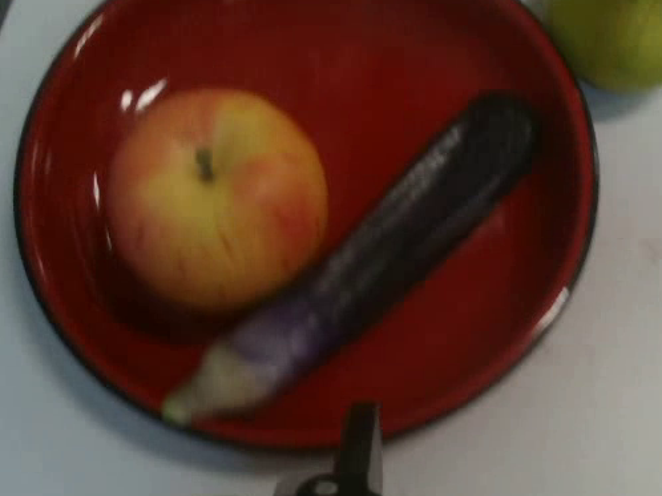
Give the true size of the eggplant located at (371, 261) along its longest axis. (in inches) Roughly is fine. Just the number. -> 7
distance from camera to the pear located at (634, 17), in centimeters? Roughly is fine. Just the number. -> 34
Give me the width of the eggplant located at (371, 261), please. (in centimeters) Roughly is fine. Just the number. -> 3
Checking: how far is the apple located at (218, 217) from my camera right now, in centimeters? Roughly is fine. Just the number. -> 29
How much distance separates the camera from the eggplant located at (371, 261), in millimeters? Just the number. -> 324
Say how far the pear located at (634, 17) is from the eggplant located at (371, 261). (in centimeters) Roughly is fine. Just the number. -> 15
